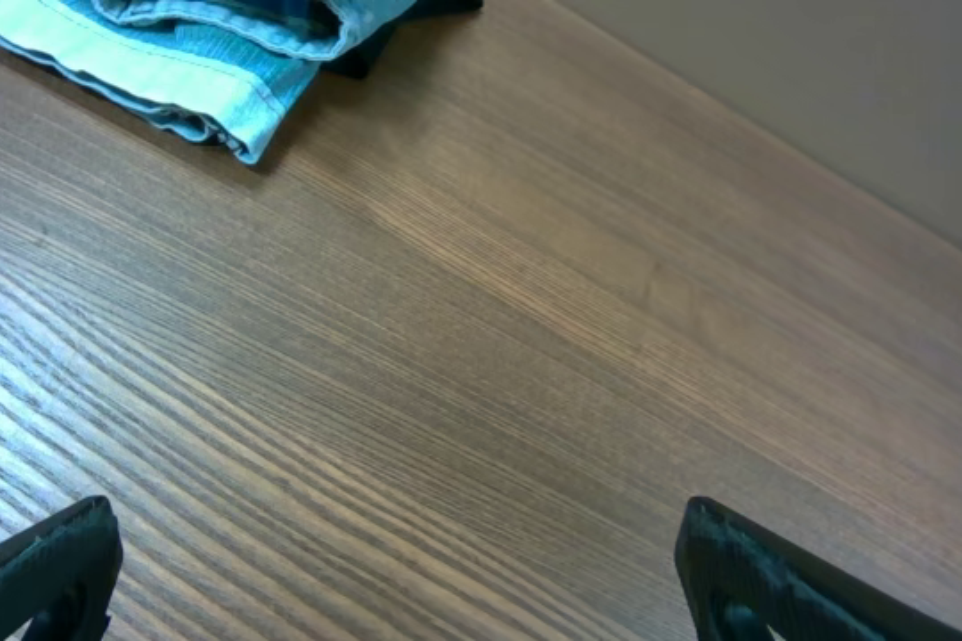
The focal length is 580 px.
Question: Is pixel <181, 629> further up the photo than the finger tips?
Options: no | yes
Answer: no

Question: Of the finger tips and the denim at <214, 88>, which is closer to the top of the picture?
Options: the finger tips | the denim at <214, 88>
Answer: the denim at <214, 88>

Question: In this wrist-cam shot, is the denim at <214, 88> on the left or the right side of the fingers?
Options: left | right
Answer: left

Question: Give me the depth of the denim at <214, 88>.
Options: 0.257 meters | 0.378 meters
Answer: 0.257 meters

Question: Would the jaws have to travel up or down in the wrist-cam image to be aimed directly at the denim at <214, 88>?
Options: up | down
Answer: up

